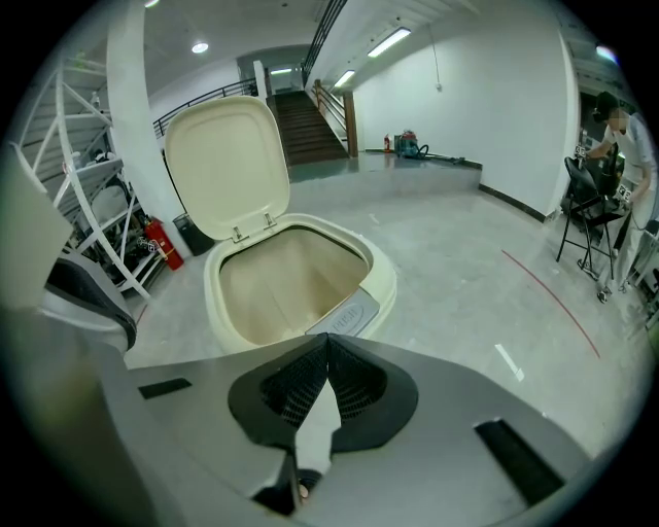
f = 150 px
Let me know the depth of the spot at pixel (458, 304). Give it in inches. The camera is 19.3 in from the spot at pixel (458, 304).
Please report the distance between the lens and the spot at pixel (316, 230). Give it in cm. About 27.1 cm.
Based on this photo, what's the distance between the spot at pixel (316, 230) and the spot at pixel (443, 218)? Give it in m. About 1.170 m.
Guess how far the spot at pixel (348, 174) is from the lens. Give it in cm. Estimated at 120.0 cm.
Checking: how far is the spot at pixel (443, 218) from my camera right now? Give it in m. Looks like 1.005 m.
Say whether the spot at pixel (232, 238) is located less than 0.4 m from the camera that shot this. Yes.
